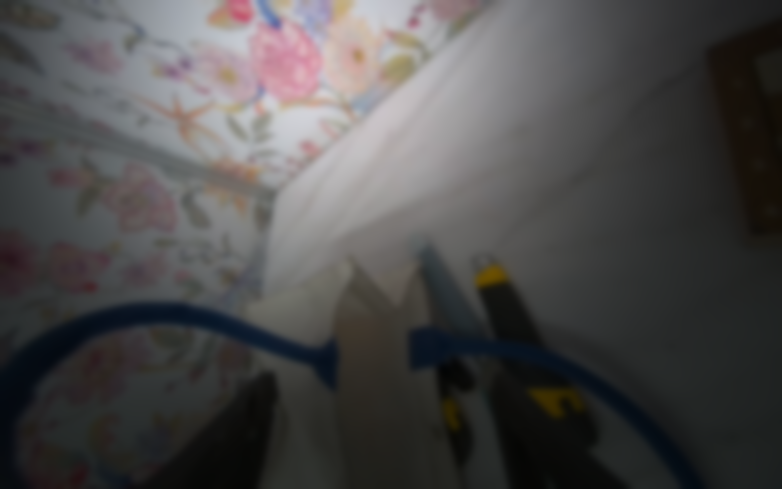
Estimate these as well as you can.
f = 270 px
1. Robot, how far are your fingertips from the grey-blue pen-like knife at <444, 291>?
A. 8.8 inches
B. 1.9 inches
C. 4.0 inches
A
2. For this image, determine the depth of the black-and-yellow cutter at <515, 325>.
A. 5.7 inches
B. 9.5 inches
B
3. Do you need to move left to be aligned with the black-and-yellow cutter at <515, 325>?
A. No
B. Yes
A
